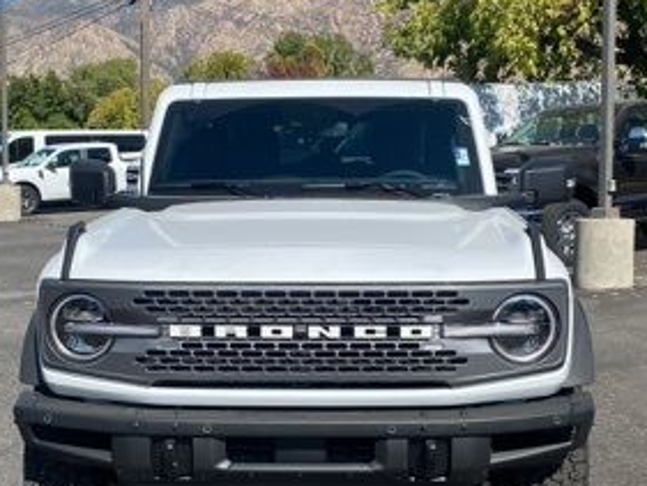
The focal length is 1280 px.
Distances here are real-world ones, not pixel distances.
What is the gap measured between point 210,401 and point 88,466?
48 centimetres

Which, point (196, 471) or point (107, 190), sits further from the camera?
point (107, 190)

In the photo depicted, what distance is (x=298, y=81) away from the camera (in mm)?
6095

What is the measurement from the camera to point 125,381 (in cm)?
411

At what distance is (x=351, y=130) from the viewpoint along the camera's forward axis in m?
5.75

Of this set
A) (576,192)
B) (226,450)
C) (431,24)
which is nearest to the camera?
(226,450)

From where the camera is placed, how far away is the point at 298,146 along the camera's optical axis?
225 inches

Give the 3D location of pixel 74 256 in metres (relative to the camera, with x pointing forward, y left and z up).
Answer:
(4.35, 0.85, -0.05)

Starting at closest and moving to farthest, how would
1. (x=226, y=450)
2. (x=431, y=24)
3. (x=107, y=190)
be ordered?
1. (x=226, y=450)
2. (x=107, y=190)
3. (x=431, y=24)

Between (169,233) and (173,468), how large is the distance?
0.93 meters

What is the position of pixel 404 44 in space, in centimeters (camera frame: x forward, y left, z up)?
(2343, -146, 358)

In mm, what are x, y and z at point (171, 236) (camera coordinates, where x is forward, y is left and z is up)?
(4500, 537, 23)

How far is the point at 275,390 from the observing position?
4029 millimetres

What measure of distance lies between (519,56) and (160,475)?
16.9 meters

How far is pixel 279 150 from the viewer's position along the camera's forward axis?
573 centimetres

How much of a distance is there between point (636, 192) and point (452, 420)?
12328mm

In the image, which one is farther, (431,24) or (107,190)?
(431,24)

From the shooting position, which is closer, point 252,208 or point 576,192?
point 252,208

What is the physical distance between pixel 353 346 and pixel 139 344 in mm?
695

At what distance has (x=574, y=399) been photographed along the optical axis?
4156 millimetres

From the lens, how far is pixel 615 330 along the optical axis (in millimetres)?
10715

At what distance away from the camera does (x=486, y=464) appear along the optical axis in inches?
158

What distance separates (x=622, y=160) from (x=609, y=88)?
2387 millimetres
